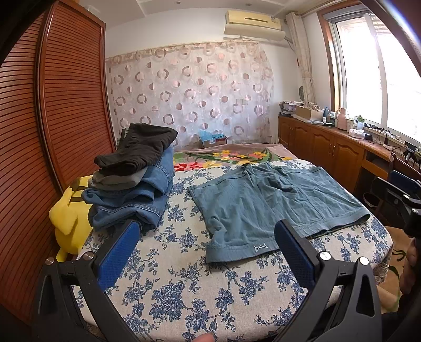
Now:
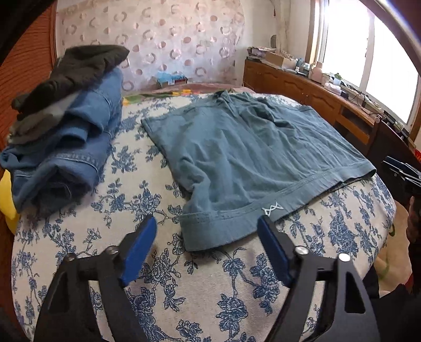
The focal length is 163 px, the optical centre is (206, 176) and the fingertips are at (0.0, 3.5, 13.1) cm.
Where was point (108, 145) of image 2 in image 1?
[165, 202]
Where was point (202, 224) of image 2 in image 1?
[216, 249]
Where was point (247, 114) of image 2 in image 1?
[262, 184]
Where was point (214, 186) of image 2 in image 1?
[228, 233]
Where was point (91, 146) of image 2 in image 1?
[156, 203]
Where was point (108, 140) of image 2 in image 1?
[165, 199]
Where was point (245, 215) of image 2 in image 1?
[242, 249]
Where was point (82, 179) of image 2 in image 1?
[151, 222]
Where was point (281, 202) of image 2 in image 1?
[268, 244]
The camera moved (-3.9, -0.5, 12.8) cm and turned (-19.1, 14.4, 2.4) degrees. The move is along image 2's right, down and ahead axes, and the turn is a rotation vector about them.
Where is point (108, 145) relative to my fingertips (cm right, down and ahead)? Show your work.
Same point in image 1: (165, 202)
Lens distortion: too large to triangulate
Depth ~ 20.0 cm
Right of the camera ~ -14.1 cm
Down from the camera ~ -4.4 cm
Offset = (right, down, depth) - fingertips = (-14.1, -4.4, 20.0) - (0.0, 3.5, 13.1) = (-14.1, -7.9, 6.9) cm
Between the fingers? no
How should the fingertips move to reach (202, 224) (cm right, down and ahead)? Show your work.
Same point in image 1: (216, 249)
Lens distortion: too large to triangulate
Depth ~ 12.8 cm
Right of the camera = (x - centre x) * depth / focal length = (202 - 206) * 12.8 / 163 = -0.3 cm
Down from the camera = (y - centre y) * depth / focal length = (224 - 176) * 12.8 / 163 = 3.8 cm
Offset = (right, down, depth) - fingertips = (-0.3, 3.8, 12.8) - (0.0, 3.5, 13.1) = (-0.3, 0.3, -0.3) cm
Between the fingers? yes
